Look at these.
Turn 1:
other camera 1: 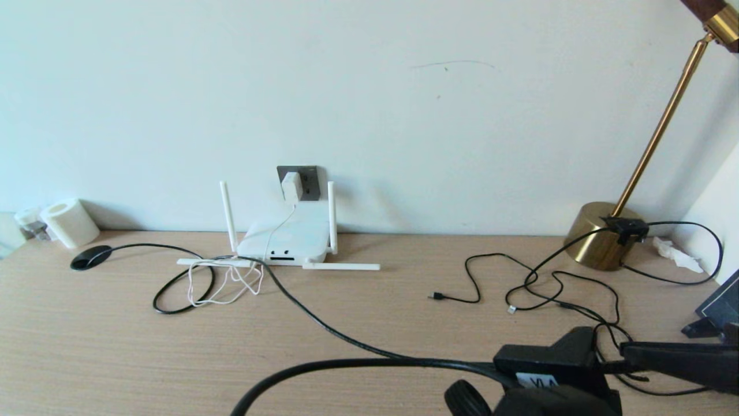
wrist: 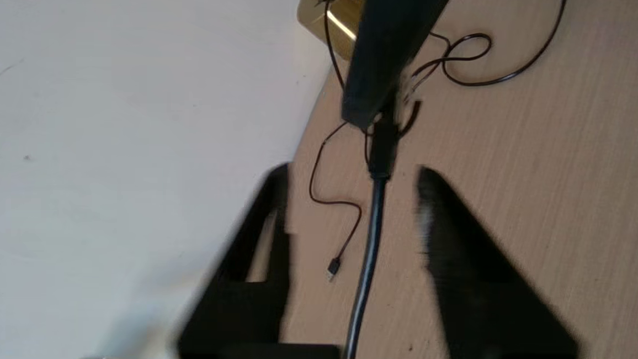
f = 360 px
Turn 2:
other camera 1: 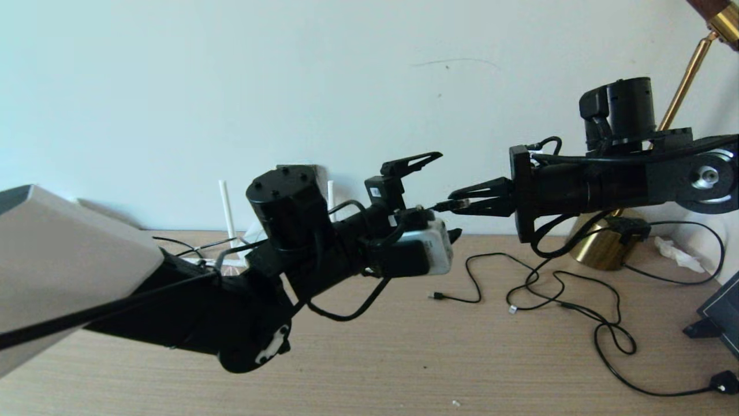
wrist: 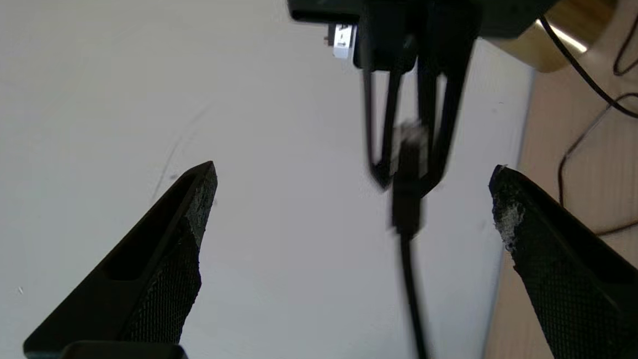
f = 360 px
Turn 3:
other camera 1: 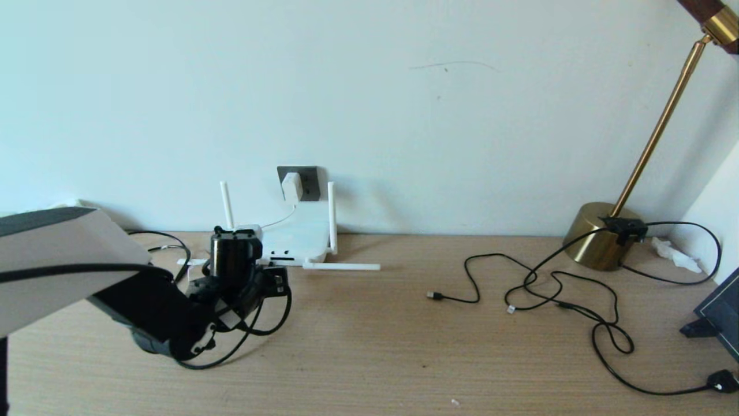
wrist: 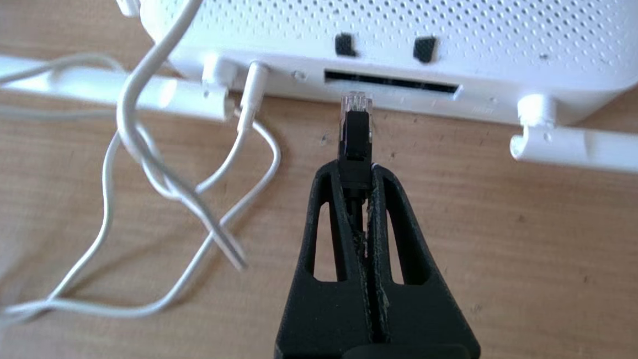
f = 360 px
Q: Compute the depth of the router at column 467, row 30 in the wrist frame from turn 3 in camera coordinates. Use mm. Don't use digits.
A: One hundred forty-one millimetres.
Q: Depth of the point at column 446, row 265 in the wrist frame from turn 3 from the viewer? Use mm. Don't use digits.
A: One hundred forty-nine millimetres.
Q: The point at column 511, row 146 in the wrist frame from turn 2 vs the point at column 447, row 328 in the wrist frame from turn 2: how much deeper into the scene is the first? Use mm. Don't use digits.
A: Eighty millimetres.
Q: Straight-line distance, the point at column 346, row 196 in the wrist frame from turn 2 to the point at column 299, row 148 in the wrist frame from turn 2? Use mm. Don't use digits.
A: Seventy-four millimetres.
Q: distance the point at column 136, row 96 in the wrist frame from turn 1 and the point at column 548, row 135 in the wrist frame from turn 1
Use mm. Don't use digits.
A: Four hundred seventy-eight millimetres.
